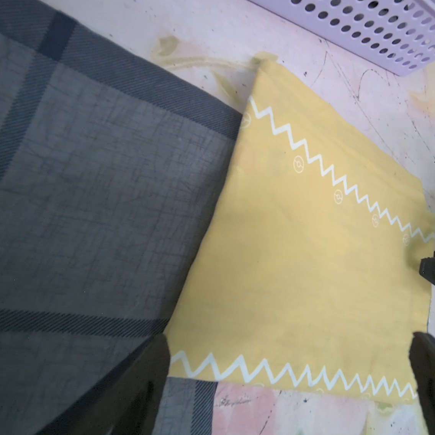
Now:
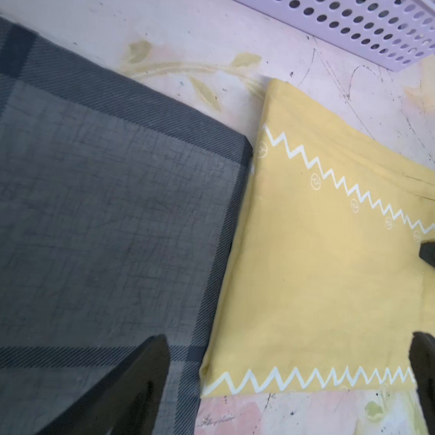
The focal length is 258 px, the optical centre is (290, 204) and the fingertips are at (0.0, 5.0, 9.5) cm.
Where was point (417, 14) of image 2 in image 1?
[424, 20]
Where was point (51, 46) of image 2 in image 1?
[89, 32]
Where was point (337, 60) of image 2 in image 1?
[347, 63]
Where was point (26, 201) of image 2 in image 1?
[62, 175]
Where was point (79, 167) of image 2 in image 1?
[110, 146]
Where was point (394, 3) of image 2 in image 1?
[404, 9]
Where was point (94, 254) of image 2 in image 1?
[122, 229]
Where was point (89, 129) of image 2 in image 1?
[120, 111]
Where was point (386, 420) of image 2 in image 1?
[395, 414]
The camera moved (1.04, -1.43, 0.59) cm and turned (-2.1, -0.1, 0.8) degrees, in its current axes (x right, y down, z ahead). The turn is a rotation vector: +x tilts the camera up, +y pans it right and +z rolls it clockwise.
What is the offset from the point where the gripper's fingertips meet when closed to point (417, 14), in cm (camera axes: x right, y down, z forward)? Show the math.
Match in image 1: (424, 20)
Lens distortion: small
With the camera's turn undone = (424, 20) rotated by (2.1, 0.1, -0.8) degrees = (426, 3)
Parallax in y = 3 − 14 = -11 px
Pixels from centre = 3 − 204 = -201 px
Depth = (focal length × move down − pixels from centre × move ahead) ÷ parallax = (258 × (-1.43) − (-201) × 0.59) ÷ (-11) = (-368.94 − (-118.59)) ÷ (-11) = -250.35 ÷ (-11) = 22.8 cm
Right of the camera ≈ 11.2 cm
Down from the camera ≈ -15.7 cm
From the fingertips = (right, down, depth) − fingertips = (11.2, -15.7, 22.8) − (0.0, 5.0, 9.5) = (11.2, -20.7, 13.3) cm
Would closing now pinch that exact spot? no
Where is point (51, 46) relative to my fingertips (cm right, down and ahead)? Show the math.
Match in image 1: (89, 32)
Lens distortion: small
With the camera's turn undone = (89, 32) rotated by (2.1, 0.1, -0.8) degrees = (82, 21)
Parallax in x = 82 − 51 = 31 px
Pixels from centre = 82 − 290 = -208 px
Depth = (focal length × move right − pixels from centre × move ahead) ÷ parallax = (258 × 1.04 − (-208) × 0.59) ÷ 31 = (268.32 − (-122.72)) ÷ 31 = 391.04 ÷ 31 = 12.6 cm
Right of the camera ≈ -11.7 cm
Down from the camera ≈ -7.2 cm
From the fingertips = (right, down, depth) − fingertips = (-11.7, -7.2, 12.6) − (0.0, 5.0, 9.5) = (-11.7, -12.2, 3.1) cm
Would closing now pinch that exact spot? no
